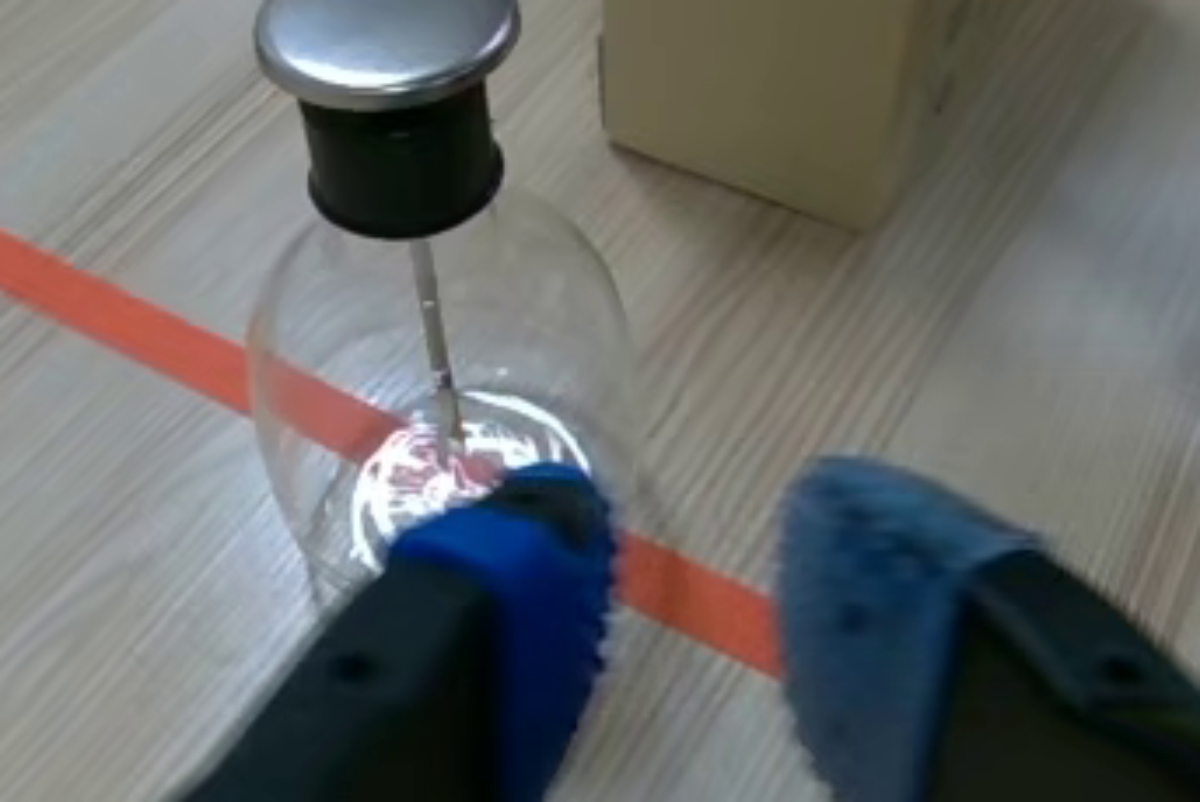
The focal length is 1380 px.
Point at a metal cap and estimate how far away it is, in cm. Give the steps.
Location: (379, 26)
Endpoints: (256, 44), (516, 11)
Size in the image = sqrt((516 - 256)^2 + (44 - 11)^2) = 262 px
Physical size: about 4.8 cm
Distance from the camera = focal length * physical size / size in the image = 1380 * 4.8 / 262 = 25.3 cm
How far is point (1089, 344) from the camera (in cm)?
39.8
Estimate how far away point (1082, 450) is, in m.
0.38
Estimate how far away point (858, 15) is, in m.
0.37
